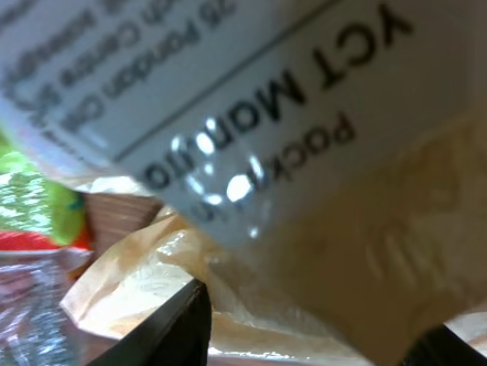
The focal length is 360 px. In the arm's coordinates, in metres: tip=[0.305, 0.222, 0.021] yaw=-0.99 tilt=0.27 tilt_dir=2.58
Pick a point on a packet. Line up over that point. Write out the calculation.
Packet: pixel (411, 204)
Where the gripper would land: (294, 288)
Gap right in the image ≈ 0.027 m
Gap up in the image ≈ 0.024 m
Image right, in the arm's axes = (cos(yaw), sin(yaw)) = (cos(-0.99), sin(-0.99)) = (0.549, -0.836)
Image up, in the arm's axes = (-sin(yaw), cos(yaw)) = (0.836, 0.549)
Move = gap right × image right + gap up × image up = 0.027 × (0.549, -0.836) + 0.024 × (0.836, 0.549) = (0.035, -0.009) m
Target = tip + move = (0.305, 0.222) + (0.035, -0.009) = (0.340, 0.213) m
Distance to move = √(0.035² + (-0.009)²) = 0.036 m
Lined up to begin with (within 0.02 m)? 0.036 ≥ 0.02, so no
